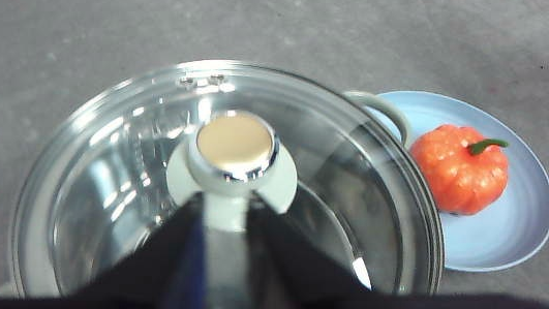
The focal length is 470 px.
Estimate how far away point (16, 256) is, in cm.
24.8
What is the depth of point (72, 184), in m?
0.304
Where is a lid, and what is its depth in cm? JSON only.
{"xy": [223, 128], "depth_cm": 24.3}
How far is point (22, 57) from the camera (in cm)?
56.4
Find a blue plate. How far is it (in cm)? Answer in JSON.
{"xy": [504, 235], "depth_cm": 41.6}
